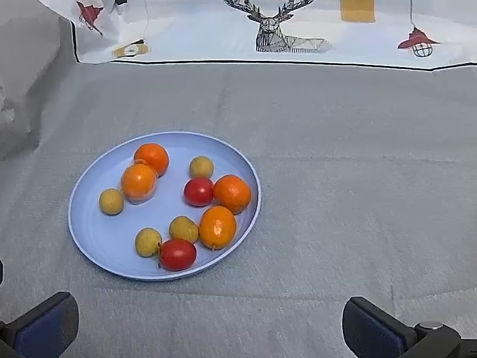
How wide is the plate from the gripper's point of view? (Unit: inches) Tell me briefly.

Close to 7.6 inches.

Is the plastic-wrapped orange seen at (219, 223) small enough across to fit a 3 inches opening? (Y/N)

Y.

